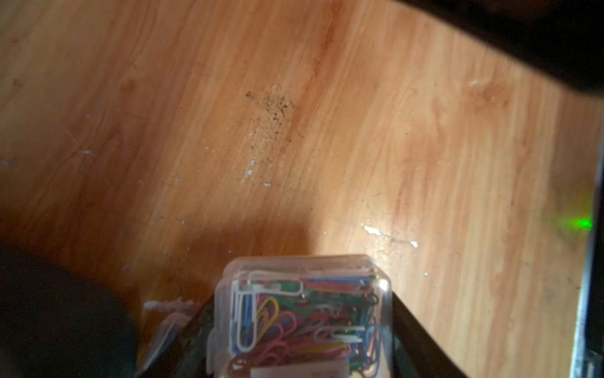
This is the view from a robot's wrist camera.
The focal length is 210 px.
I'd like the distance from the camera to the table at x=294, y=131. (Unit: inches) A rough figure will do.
6 inches
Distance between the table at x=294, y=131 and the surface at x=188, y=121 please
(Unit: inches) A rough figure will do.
3 inches
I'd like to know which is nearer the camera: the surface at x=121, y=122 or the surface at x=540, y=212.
the surface at x=121, y=122
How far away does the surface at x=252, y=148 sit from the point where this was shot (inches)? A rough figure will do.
6 inches
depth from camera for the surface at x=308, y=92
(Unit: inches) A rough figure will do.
6 inches
